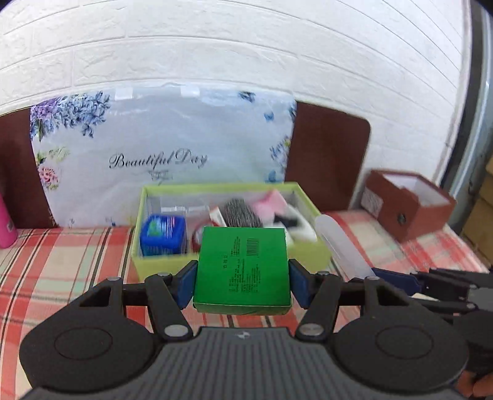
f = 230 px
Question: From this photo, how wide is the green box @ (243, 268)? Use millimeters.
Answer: I'd estimate 55 mm.

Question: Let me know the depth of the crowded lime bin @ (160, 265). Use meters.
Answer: Estimated at 0.248 m.

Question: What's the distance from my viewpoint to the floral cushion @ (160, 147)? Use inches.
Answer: That's 13.9 in.

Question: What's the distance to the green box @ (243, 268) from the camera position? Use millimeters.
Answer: 135 mm.

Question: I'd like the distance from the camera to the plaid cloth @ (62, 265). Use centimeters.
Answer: Close to 29.1 cm.

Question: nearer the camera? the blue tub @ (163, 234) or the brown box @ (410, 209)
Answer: The blue tub is nearer.

